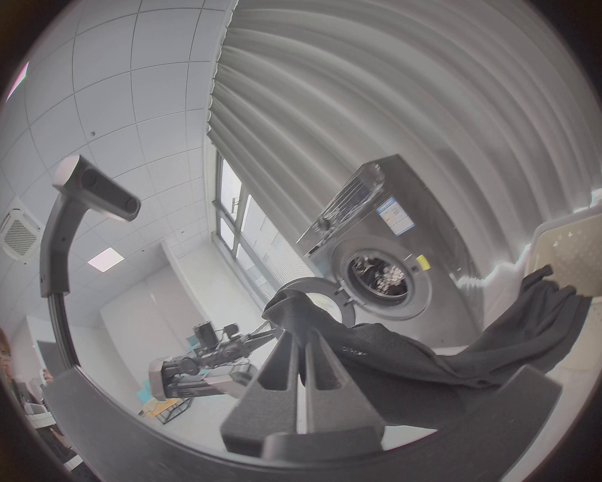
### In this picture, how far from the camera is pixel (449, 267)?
15.5in.

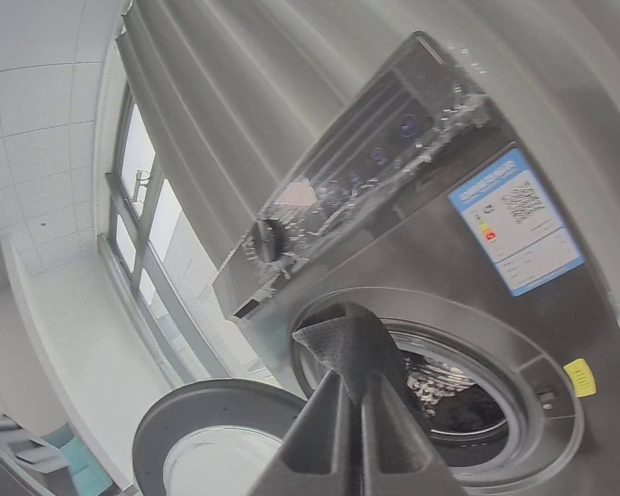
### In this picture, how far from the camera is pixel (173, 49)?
40.7in.

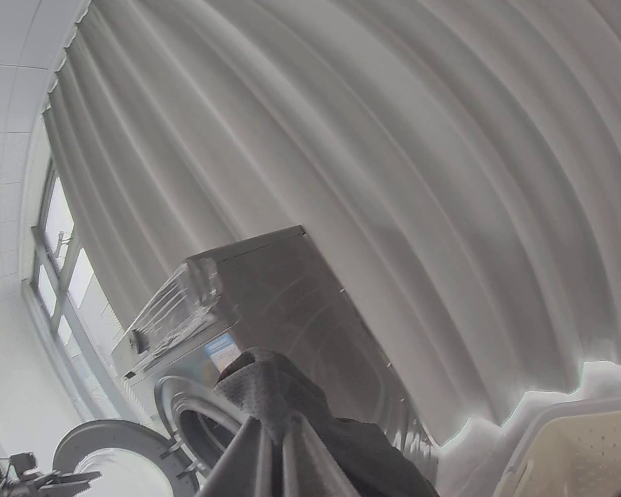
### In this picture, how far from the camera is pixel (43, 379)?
87.9in.

